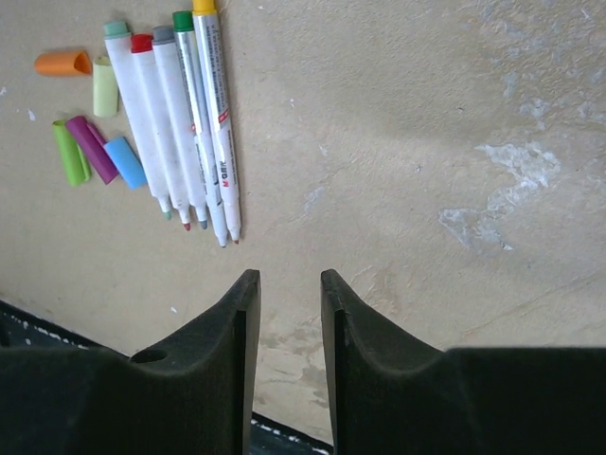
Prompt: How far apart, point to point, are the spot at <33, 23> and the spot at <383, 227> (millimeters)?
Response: Around 217 mm, point to point.

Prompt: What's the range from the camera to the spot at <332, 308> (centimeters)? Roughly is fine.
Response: Roughly 10 cm from the viewpoint.

